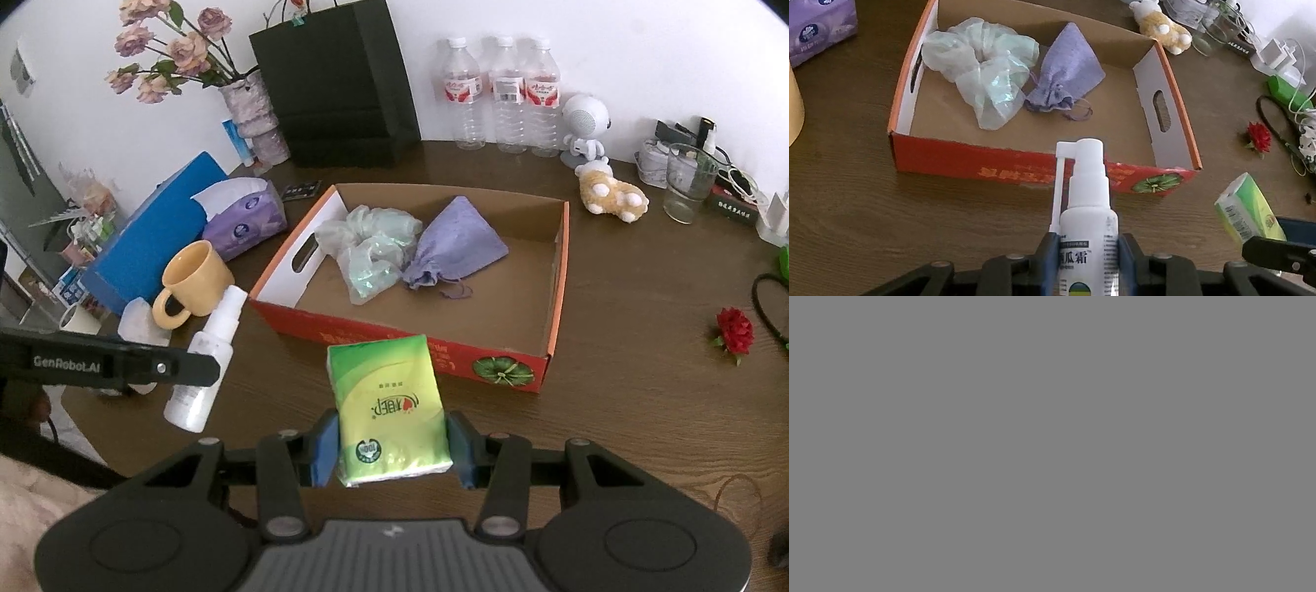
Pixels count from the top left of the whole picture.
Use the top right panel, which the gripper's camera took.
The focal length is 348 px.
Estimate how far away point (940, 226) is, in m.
0.313
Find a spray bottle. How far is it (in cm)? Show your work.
Pixel: (1089, 263)
Opposite edges: (1059, 238), (1118, 237)
Apparent size = √((1118 - 1059)² + (238 - 237)²) = 59 px
Real size ≈ 2.6 cm
Distance from the camera = focal length · real size / apparent size = 348 · 2.6 / 59 = 15.3 cm
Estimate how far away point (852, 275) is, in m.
0.251
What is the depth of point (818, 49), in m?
0.320
